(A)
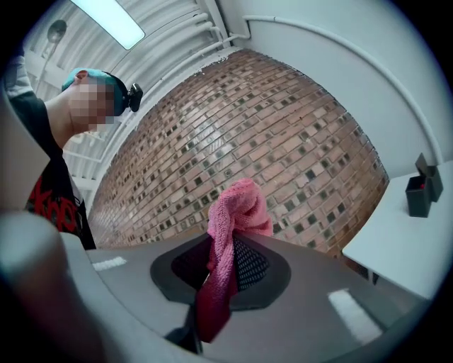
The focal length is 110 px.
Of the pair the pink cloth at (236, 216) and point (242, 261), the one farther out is the pink cloth at (236, 216).
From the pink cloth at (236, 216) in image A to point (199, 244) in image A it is 0.044 m.
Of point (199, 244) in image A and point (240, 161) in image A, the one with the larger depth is point (240, 161) in image A.
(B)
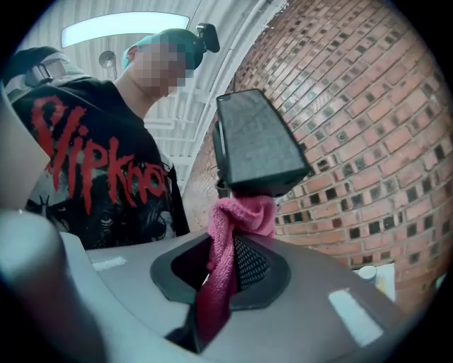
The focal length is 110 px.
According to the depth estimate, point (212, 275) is 0.080 m from the camera.
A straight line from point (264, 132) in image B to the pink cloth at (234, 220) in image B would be 0.089 m long.
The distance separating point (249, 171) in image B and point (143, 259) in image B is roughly 0.096 m.
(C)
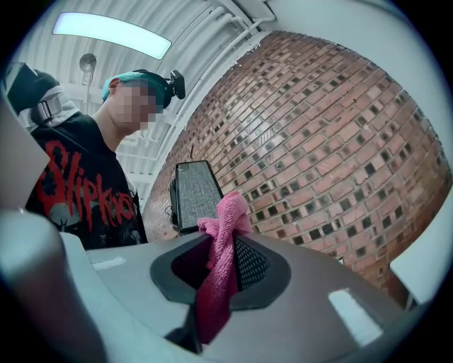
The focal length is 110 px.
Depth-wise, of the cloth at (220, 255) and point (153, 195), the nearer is the cloth at (220, 255).
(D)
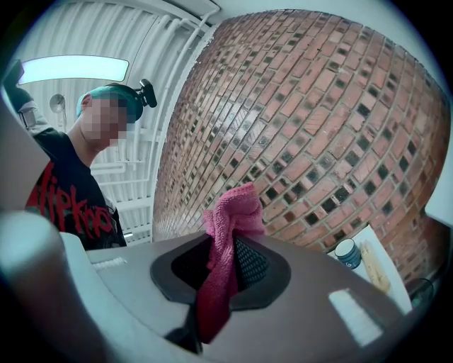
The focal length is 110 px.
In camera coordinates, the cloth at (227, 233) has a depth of 0.094 m.
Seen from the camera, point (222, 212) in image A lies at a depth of 0.095 m.
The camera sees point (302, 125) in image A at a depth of 0.498 m.
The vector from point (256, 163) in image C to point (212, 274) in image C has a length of 0.583 m.
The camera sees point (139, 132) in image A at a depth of 0.918 m.
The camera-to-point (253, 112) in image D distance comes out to 0.464 m.
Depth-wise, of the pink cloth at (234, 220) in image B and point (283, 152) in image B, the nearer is point (283, 152) in image B.
